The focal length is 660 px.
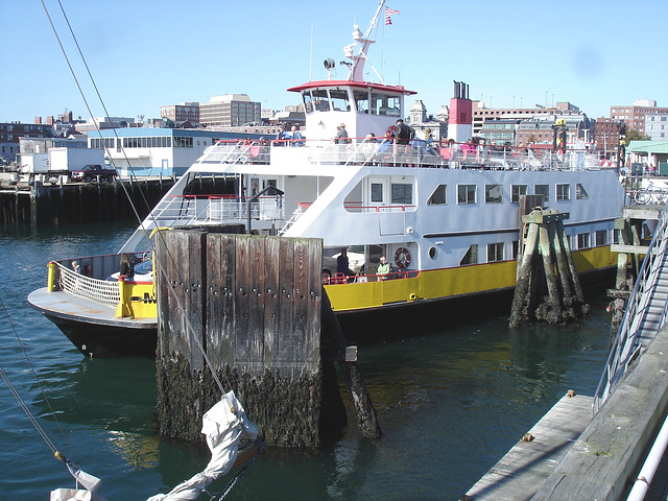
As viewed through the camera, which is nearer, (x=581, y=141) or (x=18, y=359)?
(x=18, y=359)

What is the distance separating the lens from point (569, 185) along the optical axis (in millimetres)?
22078

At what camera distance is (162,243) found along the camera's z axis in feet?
35.3

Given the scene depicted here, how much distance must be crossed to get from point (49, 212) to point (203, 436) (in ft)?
132

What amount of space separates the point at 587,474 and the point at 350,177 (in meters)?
12.2

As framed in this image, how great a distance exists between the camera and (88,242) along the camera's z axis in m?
38.1

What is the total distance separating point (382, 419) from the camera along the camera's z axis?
1198cm

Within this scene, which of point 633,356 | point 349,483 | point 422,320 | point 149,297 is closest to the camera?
point 633,356

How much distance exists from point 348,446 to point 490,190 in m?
10.7

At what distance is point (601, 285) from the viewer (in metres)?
24.0

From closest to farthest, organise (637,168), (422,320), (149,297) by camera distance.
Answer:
(149,297) < (422,320) < (637,168)

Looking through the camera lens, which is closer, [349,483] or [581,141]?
[349,483]

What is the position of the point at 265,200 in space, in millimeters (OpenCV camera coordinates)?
(-1910, -1385, 18438)

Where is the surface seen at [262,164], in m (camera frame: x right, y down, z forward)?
(-2.14, -2.57, 19.72)

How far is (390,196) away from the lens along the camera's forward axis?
1712cm

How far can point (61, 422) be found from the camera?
478 inches

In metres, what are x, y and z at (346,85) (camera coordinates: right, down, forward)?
(0.35, -4.78, 19.06)

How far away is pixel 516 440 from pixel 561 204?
12332 mm

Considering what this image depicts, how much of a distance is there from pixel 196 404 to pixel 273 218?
8.47 m

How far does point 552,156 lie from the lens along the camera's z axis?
72.6ft

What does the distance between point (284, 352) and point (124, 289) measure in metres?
5.45

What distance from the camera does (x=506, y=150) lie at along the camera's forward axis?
20953mm

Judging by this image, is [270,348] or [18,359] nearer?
[270,348]
